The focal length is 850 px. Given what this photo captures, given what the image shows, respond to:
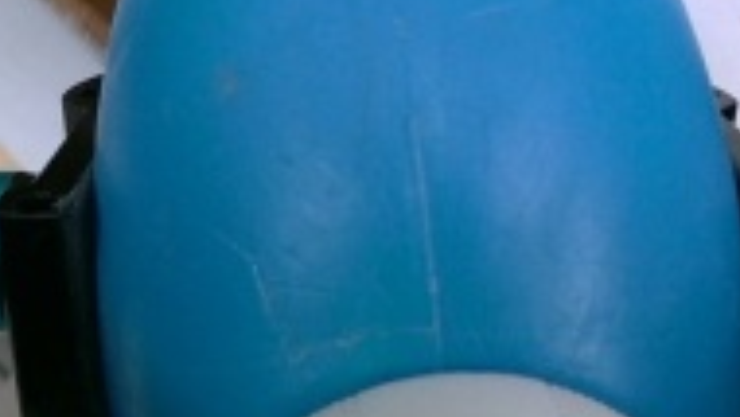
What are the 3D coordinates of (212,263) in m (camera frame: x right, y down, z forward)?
(-0.013, 0.004, 0.071)

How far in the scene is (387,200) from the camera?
7.0 cm

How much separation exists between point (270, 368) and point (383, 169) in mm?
18

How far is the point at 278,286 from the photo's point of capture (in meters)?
0.070

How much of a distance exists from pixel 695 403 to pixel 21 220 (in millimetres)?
61

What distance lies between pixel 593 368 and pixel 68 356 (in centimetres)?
4.9

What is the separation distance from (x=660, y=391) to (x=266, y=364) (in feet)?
0.105

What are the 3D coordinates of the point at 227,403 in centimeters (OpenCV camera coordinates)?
(-1.2, 1.6, 7.0)

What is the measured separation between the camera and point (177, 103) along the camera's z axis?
0.245 ft

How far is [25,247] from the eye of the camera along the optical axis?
0.078 metres

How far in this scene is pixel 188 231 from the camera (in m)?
0.072

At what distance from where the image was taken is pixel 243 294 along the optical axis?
0.230 ft

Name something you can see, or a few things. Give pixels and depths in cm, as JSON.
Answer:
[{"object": "bottle", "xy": [407, 130], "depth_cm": 7.1}]

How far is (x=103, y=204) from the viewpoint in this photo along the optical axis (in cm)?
8.1

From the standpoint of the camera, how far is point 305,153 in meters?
0.071
